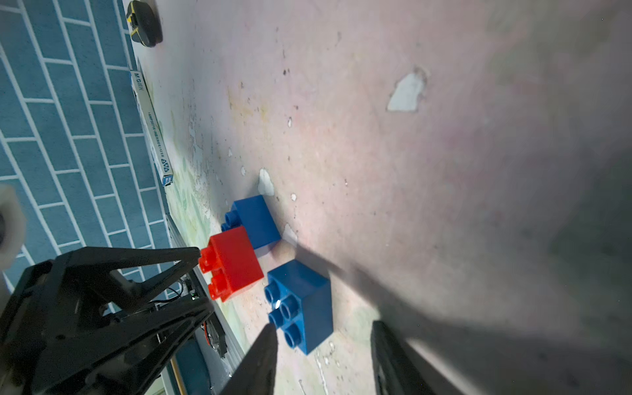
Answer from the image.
The picture puts the loose blue brick at pixel x=300, y=304 at a depth of 9.9 centimeters.
The in-plane displacement between the gripper axis and the loose blue brick at pixel x=300, y=304 amounts to 0.8 centimeters left and 0.5 centimeters up.
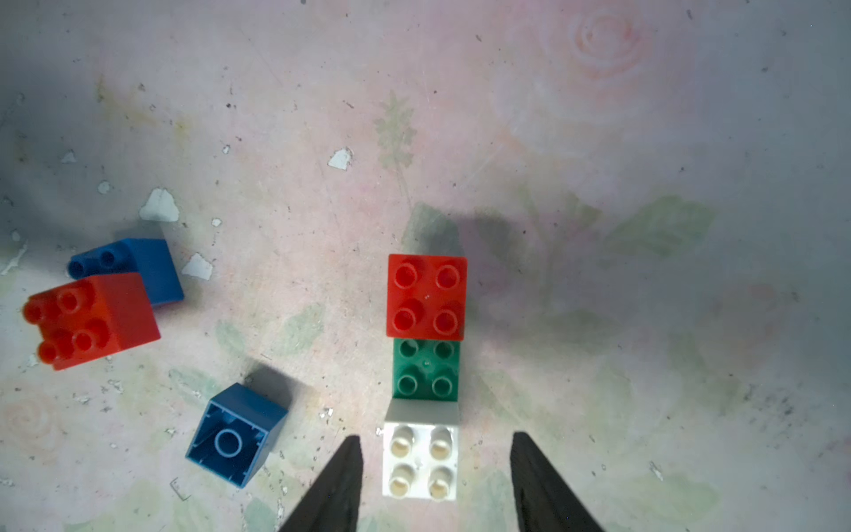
The picture puts the green brick at pixel x=425, y=369 at a depth of 13.6 centimeters.
The in-plane displacement between the gripper axis and the white brick at pixel x=422, y=461 amounts to 0.3 centimeters left and 2.9 centimeters down.
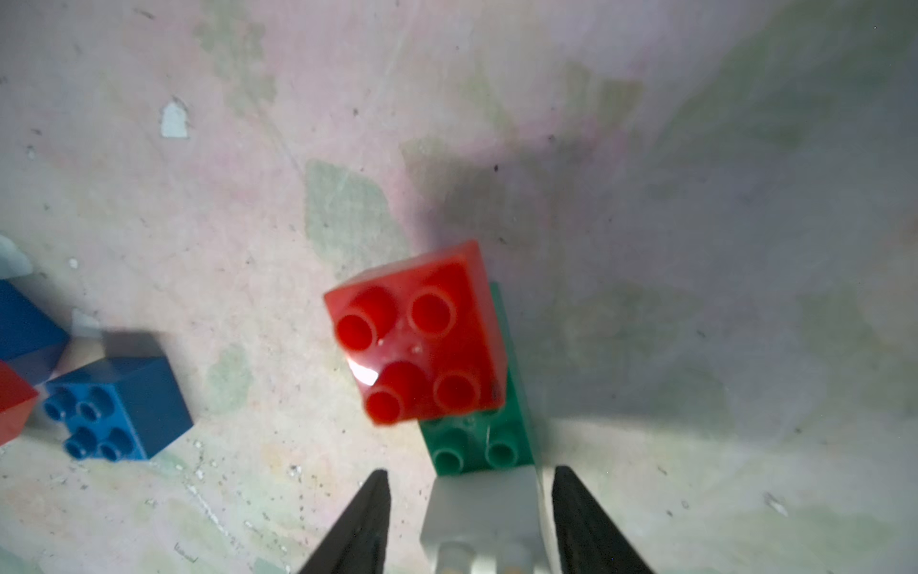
The picture puts the red brick at pixel x=422, y=337 at a depth of 7.5 centimeters.
The in-plane displacement between the gripper axis and the red brick at pixel x=422, y=337 amounts to 1.0 centimeters left and 4.6 centimeters up.
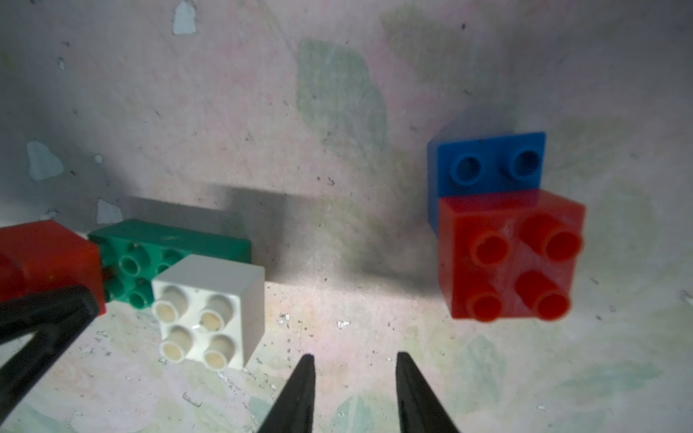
The picture puts the blue brick at pixel x=488, y=164 at a depth of 7.6 centimeters.
The in-plane displacement between the gripper axis and the blue brick at pixel x=488, y=164 amounts to 4.3 centimeters right and 6.9 centimeters up.
